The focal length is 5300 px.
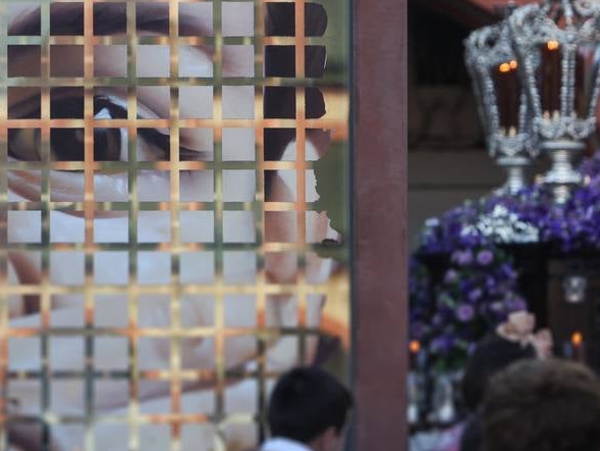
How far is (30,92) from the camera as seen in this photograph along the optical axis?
12.8 m

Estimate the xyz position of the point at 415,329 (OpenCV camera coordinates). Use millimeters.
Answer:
(450, 404, 20712)

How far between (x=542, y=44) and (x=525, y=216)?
260 centimetres

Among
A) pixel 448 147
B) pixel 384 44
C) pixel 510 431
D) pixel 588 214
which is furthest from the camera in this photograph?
pixel 448 147

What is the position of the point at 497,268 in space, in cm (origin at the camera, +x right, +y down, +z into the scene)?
(76, 17, 2033)

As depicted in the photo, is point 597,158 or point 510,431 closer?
point 510,431

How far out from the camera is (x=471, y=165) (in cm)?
3206

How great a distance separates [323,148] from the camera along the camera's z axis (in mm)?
12694

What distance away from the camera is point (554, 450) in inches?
302

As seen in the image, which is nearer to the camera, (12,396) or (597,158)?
(12,396)

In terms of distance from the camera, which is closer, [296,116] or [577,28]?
[296,116]

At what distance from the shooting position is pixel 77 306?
41.9 ft

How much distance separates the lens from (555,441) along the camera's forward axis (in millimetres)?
7678

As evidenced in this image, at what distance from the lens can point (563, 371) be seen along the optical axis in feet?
25.5

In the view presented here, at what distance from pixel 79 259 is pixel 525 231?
7544 mm

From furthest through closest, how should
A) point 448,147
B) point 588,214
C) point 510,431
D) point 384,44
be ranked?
point 448,147, point 588,214, point 384,44, point 510,431

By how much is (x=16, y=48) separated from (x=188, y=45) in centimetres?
42

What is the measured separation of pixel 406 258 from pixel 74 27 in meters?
1.05

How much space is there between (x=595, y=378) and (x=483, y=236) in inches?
490

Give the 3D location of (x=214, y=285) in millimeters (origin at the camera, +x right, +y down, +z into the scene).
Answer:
(-206, 144, 12777)

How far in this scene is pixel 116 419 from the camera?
12727 mm

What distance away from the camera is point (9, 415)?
41.6ft

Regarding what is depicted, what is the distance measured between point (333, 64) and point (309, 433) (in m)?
2.74
